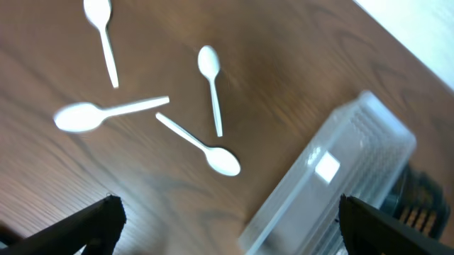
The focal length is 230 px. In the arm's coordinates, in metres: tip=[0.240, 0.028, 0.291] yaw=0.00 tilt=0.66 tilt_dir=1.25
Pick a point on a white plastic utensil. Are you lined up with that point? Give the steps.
White plastic utensil: pixel (208, 61)
Where the gripper would land, going straight down: (184, 176)
Error right in the picture ≈ 0.034 m
Error up in the picture ≈ 0.205 m
Picture right, in the arm's axes = (cos(yaw), sin(yaw)) = (cos(0.00), sin(0.00)) = (1.000, 0.000)
Picture up, in the arm's axes = (-sin(yaw), cos(yaw)) = (0.000, 1.000)
Move = error right * picture right + error up * picture up = 0.034 * (1.000, 0.000) + 0.205 * (0.000, 1.000) = (0.034, 0.205) m
New position = tip + move = (0.240, 0.028) + (0.034, 0.205) = (0.274, 0.233) m
Length of the move = sqrt(0.034^2 + 0.205^2) = 0.208 m
Lined up (within 0.02 m)? 0.208 >= 0.02, so no
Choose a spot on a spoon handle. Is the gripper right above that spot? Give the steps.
Spoon handle: pixel (164, 120)
Where the gripper would land, going straight down: (184, 176)
Error right in the picture ≈ -0.037 m
Error up in the picture ≈ 0.094 m
Picture right, in the arm's axes = (cos(yaw), sin(yaw)) = (cos(0.00), sin(0.00)) = (1.000, 0.000)
Picture up, in the arm's axes = (-sin(yaw), cos(yaw)) = (0.000, 1.000)
Move = error right * picture right + error up * picture up = -0.037 * (1.000, 0.000) + 0.094 * (0.000, 1.000) = (-0.037, 0.094) m
New position = tip + move = (0.240, 0.028) + (-0.037, 0.094) = (0.203, 0.122) m
Length of the move = sqrt((-0.037)^2 + 0.094^2) = 0.101 m
Lined up (within 0.02 m)? 0.101 >= 0.02, so no
